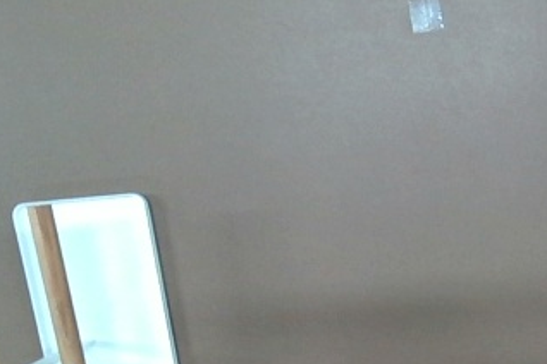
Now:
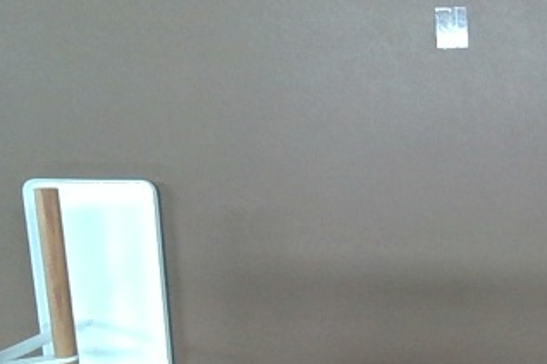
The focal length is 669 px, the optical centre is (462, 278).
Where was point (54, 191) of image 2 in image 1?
[48, 208]
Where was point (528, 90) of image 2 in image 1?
[507, 65]
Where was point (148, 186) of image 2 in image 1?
[139, 199]
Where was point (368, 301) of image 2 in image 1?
[370, 291]
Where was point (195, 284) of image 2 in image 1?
[195, 292]
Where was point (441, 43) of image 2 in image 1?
[416, 28]
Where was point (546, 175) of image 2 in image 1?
[533, 148]
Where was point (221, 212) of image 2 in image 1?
[214, 217]
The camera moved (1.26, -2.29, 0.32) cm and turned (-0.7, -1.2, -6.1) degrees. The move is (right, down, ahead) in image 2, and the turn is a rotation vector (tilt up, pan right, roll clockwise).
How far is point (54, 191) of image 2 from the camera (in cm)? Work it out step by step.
Same point in image 1: (48, 208)
Lens distortion: small
With the camera's turn undone = (48, 208) rotated by (0.7, 1.2, 6.1) degrees = (76, 158)
Parallax in y = 158 − 191 = -33 px
Pixels from centre = 158 − 278 = -120 px
Depth = (focal length × move down − pixels from centre × move ahead) / parallax = (669 × (-2.29) − (-120) × 0.32) / (-33) = (-1532.01 − (-38.4)) / (-33) = -1493.61 / (-33) = 45.3 cm
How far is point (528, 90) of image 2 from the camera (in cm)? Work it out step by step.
Same point in image 1: (507, 65)
Lens distortion: small
With the camera's turn undone = (507, 65) rotated by (0.7, 1.2, 6.1) degrees = (544, 62)
Parallax in y = 62 − 90 = -28 px
Pixels from centre = 62 − 278 = -216 px
Depth = (focal length × move down − pixels from centre × move ahead) / parallax = (669 × (-2.29) − (-216) × 0.32) / (-28) = (-1532.01 − (-69.12)) / (-28) = -1462.89 / (-28) = 52.2 cm
